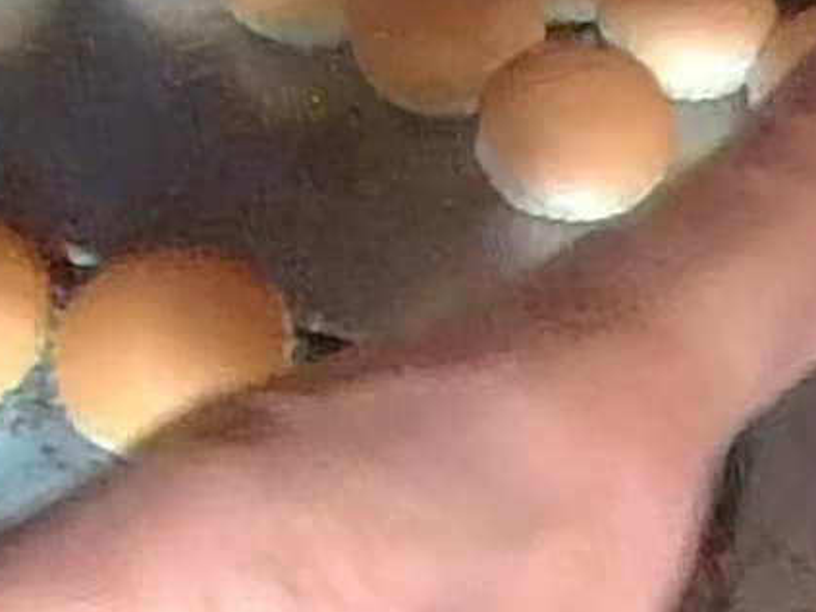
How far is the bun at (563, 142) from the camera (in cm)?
73.5
